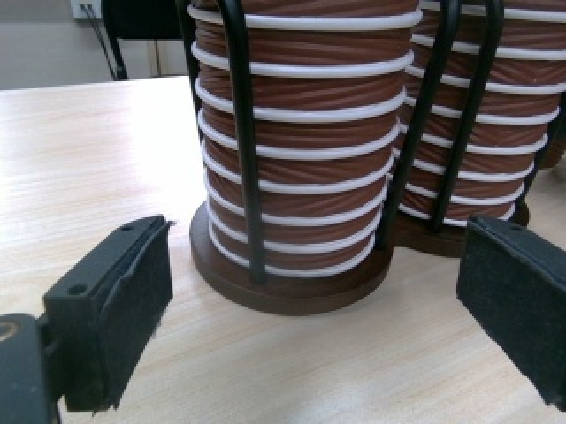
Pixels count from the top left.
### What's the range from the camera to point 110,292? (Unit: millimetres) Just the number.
69

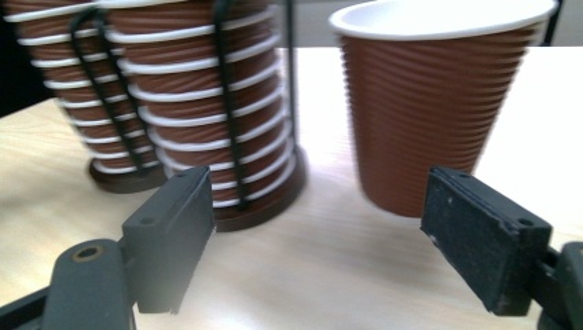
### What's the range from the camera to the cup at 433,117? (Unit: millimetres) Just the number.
136

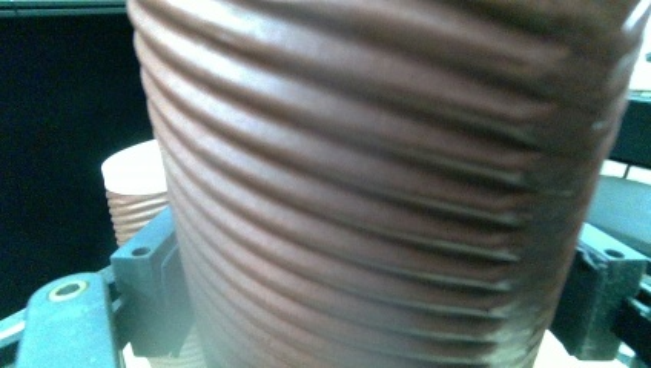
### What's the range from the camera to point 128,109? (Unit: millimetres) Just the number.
1090

